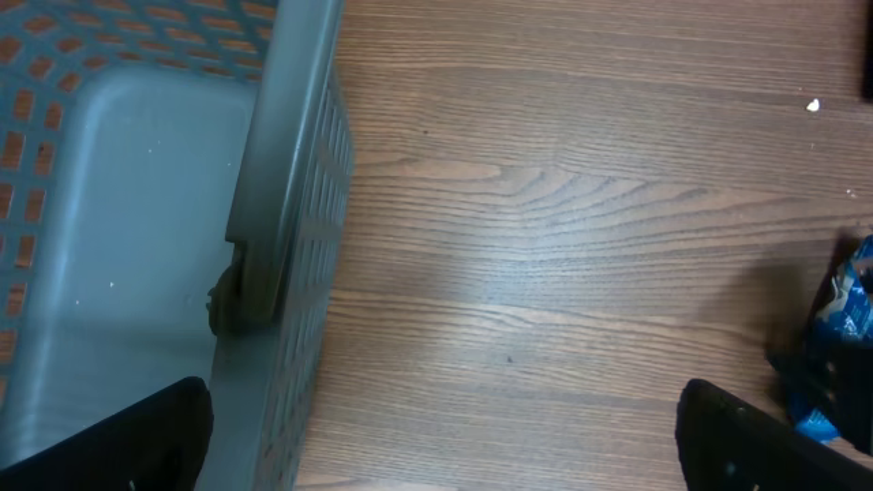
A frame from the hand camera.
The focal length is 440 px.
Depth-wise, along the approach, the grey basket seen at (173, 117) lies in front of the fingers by 327 millimeters.
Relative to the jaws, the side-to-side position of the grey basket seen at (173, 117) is 235 millimeters left.
